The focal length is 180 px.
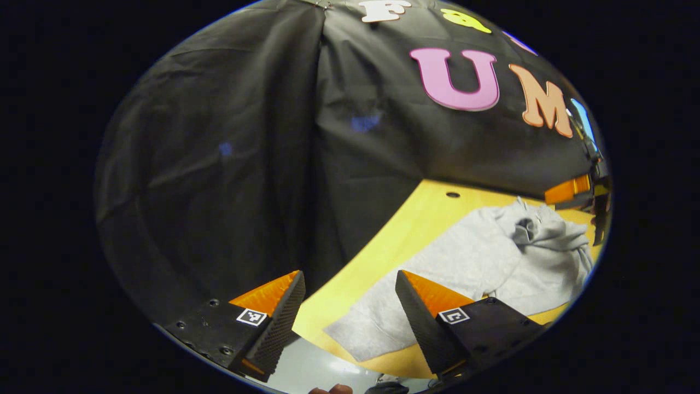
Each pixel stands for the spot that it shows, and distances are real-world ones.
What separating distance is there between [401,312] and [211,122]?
20.15 inches

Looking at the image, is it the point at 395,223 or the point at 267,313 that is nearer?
the point at 267,313

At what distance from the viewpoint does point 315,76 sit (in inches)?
19.22

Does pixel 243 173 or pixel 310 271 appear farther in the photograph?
pixel 310 271

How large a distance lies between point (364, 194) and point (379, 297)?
0.54 metres

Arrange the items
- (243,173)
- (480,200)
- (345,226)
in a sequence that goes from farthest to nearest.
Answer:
(345,226), (480,200), (243,173)

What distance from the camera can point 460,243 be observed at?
0.28m

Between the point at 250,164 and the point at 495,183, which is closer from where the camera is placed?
the point at 250,164

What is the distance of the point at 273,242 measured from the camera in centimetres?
46.6

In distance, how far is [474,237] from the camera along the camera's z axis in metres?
0.29

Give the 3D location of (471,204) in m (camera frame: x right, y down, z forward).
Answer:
(0.373, 0.019, 0.443)

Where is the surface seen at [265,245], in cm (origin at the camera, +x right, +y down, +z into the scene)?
(-23.7, 15.0, 43.8)

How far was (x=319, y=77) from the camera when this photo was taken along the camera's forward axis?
0.52m

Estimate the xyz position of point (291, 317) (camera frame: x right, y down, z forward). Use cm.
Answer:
(-4.0, 9.2, 8.9)

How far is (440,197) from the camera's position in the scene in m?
0.51

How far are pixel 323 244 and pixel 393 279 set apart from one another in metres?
0.56

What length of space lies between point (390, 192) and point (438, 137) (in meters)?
0.31

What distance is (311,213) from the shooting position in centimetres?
65.4

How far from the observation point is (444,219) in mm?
386

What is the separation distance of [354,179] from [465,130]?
48.3cm

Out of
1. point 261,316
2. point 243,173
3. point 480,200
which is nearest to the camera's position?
point 261,316

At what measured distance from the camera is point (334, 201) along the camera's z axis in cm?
75.8

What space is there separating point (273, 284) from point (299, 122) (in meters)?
0.53
